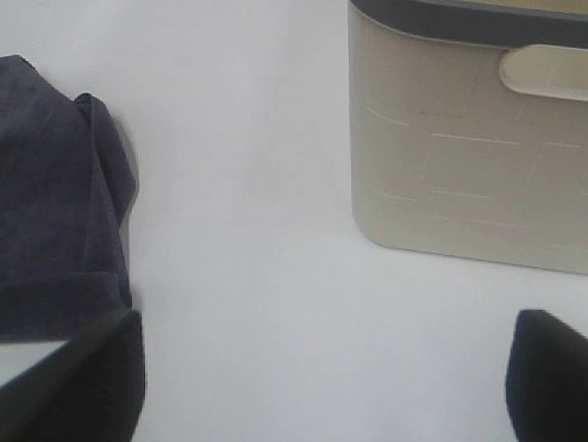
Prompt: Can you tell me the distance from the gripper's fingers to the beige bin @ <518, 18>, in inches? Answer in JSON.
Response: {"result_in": 7.1}

